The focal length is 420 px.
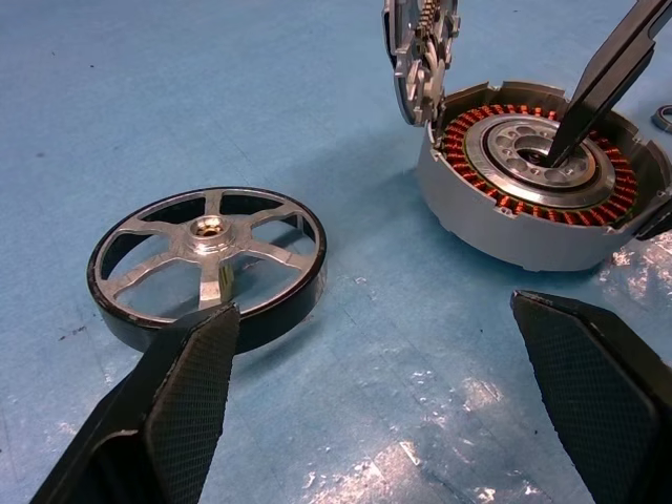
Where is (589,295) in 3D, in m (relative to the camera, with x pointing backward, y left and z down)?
(-0.170, -0.105, 0.017)

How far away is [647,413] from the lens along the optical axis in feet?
0.197

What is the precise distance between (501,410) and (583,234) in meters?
0.069

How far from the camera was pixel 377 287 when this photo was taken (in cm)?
17.3

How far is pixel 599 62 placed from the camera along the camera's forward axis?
0.480 ft

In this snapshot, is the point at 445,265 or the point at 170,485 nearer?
the point at 170,485

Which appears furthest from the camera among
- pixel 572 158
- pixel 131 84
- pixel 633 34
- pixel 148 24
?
pixel 148 24

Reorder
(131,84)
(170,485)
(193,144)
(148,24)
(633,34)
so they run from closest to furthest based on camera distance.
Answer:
1. (170,485)
2. (633,34)
3. (193,144)
4. (131,84)
5. (148,24)

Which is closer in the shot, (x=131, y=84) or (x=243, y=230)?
(x=243, y=230)

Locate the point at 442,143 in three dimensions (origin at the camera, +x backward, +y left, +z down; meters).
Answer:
(-0.172, -0.044, -0.047)

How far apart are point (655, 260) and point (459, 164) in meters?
0.102

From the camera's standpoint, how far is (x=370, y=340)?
6.20 inches

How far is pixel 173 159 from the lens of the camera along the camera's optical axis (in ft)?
0.708

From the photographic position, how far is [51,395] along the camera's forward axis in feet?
0.490

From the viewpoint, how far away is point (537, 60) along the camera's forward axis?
255 millimetres

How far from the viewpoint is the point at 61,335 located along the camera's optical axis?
0.162 meters

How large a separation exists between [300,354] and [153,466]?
0.093 meters

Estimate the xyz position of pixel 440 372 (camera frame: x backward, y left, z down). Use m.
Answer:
(-0.150, -0.038, 0.043)

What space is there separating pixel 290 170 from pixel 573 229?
0.130 meters

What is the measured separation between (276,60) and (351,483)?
0.240 meters

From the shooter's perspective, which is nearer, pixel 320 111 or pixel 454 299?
pixel 454 299

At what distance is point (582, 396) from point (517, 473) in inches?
2.90

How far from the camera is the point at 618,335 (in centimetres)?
7.1
